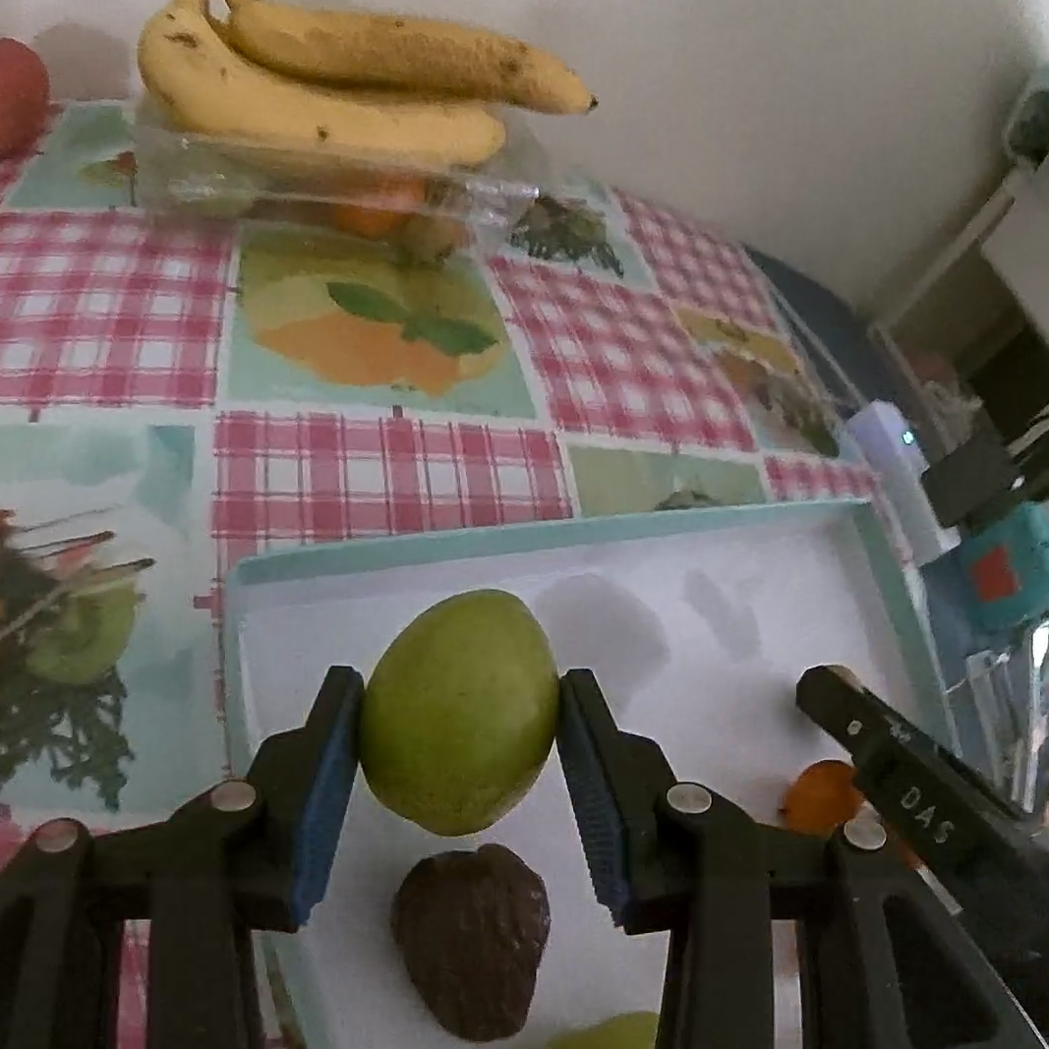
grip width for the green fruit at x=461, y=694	0.037 m
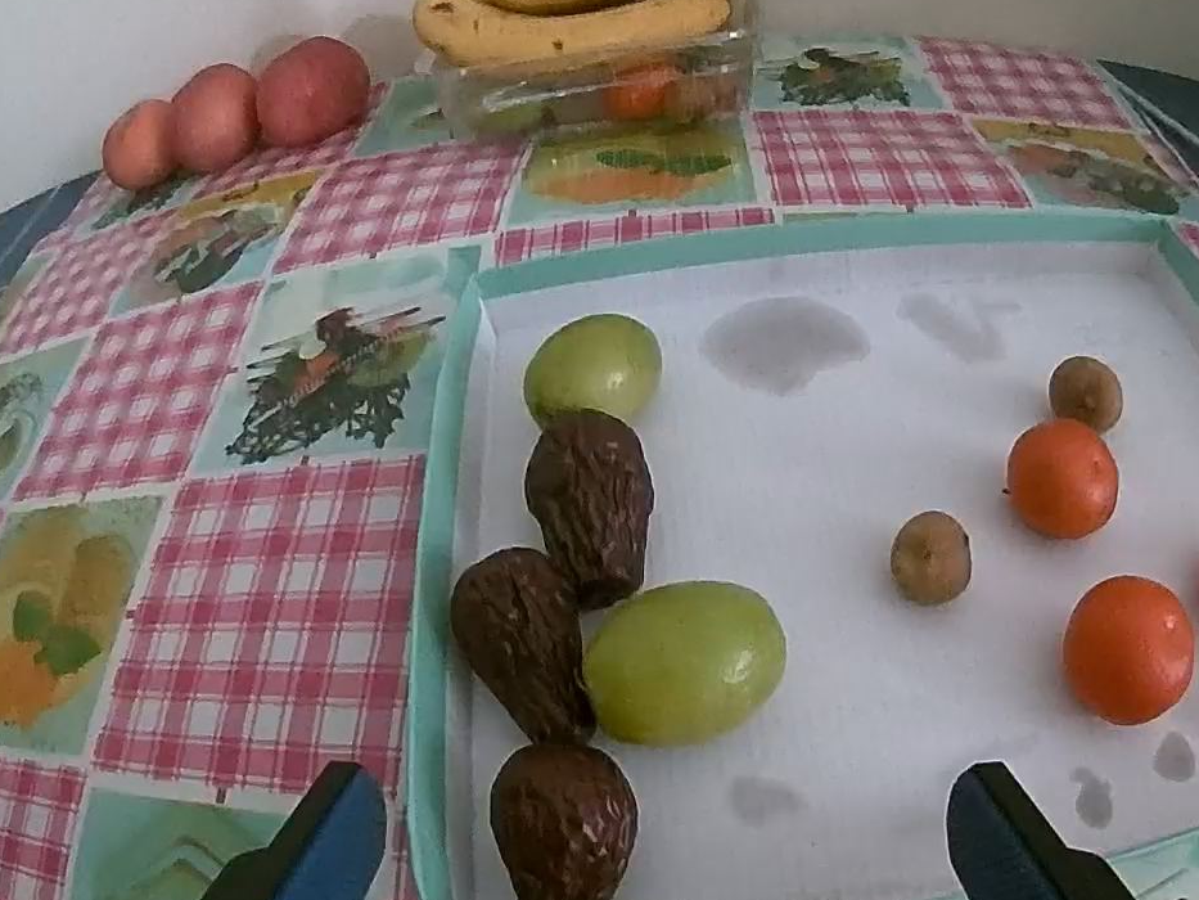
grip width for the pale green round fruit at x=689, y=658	0.049 m
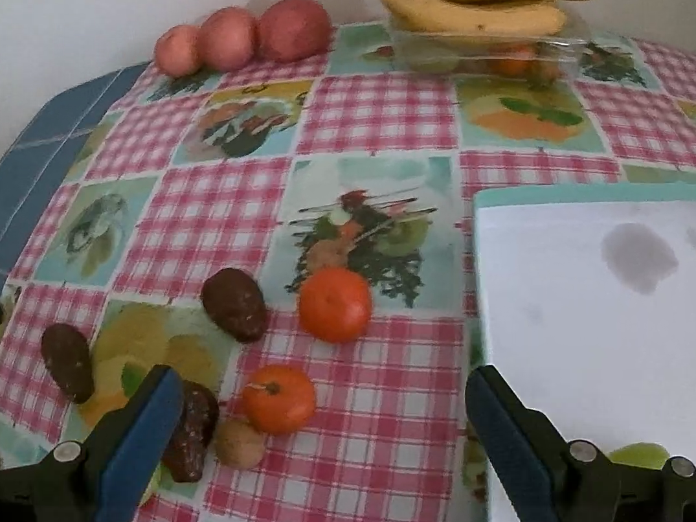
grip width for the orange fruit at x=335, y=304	0.038 m
